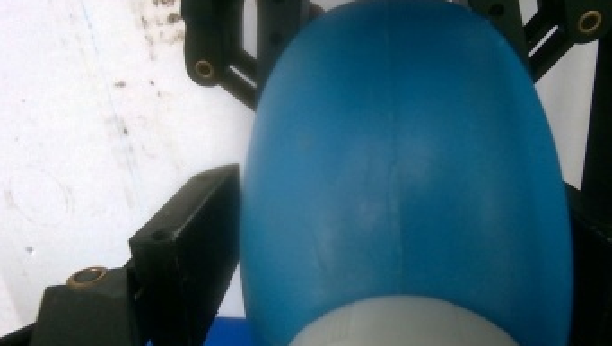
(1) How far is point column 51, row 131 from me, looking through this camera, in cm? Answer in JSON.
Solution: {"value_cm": 28.9}
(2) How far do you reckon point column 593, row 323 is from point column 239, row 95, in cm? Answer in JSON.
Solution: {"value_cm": 9.8}
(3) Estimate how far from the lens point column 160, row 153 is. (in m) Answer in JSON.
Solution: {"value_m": 0.275}
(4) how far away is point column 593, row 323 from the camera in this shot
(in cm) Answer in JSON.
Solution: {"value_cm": 7.0}
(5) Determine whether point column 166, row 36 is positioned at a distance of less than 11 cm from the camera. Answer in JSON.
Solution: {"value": false}
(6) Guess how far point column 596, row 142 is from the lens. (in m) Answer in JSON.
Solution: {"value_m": 0.291}
